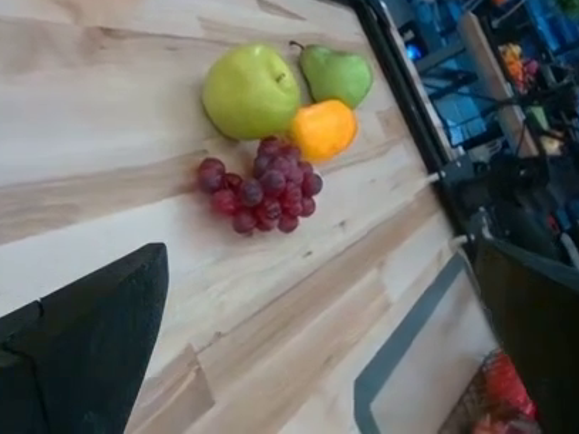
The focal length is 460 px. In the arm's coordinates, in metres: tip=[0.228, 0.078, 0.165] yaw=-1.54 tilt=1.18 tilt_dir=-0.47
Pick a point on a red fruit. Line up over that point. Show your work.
Red fruit: at (224, 199)
Going straight down, the gripper lands at: (2, 370)
Gap right in the picture: about 0.100 m
Gap up in the picture: about 0.127 m
Picture right, in the arm's axes = (cos(yaw), sin(yaw)) = (cos(-1.54), sin(-1.54)) = (0.031, -1.000)
Picture up, in the arm's axes = (-sin(yaw), cos(yaw)) = (1.000, 0.031)
Move = gap right * picture right + gap up * picture up = 0.100 * (0.031, -1.000) + 0.127 * (1.000, 0.031) = (0.130, -0.096) m
Goal = tip + move = (0.228, 0.078) + (0.130, -0.096) = (0.358, -0.018) m
Length of the move = sqrt(0.130^2 + (-0.096)^2) = 0.162 m
Lined up before moving (within 0.02 m)? 0.162 >= 0.02, so no
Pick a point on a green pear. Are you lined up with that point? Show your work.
Green pear: at (337, 71)
Going straight down, the gripper lands at: (2, 370)
Gap right in the picture: about 0.219 m
Gap up in the picture: about 0.335 m
Picture right, in the arm's axes = (cos(yaw), sin(yaw)) = (cos(-1.54), sin(-1.54)) = (0.031, -1.000)
Picture up, in the arm's axes = (-sin(yaw), cos(yaw)) = (1.000, 0.031)
Move = gap right * picture right + gap up * picture up = 0.219 * (0.031, -1.000) + 0.335 * (1.000, 0.031) = (0.342, -0.209) m
Goal = tip + move = (0.228, 0.078) + (0.342, -0.209) = (0.570, -0.131) m
Length of the move = sqrt(0.342^2 + (-0.209)^2) = 0.401 m
Lined up (within 0.02 m)? 0.401 >= 0.02, so no
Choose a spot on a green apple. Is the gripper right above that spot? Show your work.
Green apple: at (252, 93)
Going straight down, the gripper lands at: (2, 370)
Gap right in the picture: about 0.094 m
Gap up in the picture: about 0.209 m
Picture right, in the arm's axes = (cos(yaw), sin(yaw)) = (cos(-1.54), sin(-1.54)) = (0.031, -1.000)
Picture up, in the arm's axes = (-sin(yaw), cos(yaw)) = (1.000, 0.031)
Move = gap right * picture right + gap up * picture up = 0.094 * (0.031, -1.000) + 0.209 * (1.000, 0.031) = (0.212, -0.088) m
Goal = tip + move = (0.228, 0.078) + (0.212, -0.088) = (0.440, -0.010) m
Length of the move = sqrt(0.212^2 + (-0.088)^2) = 0.230 m
Lined up (within 0.02 m)? 0.230 >= 0.02, so no
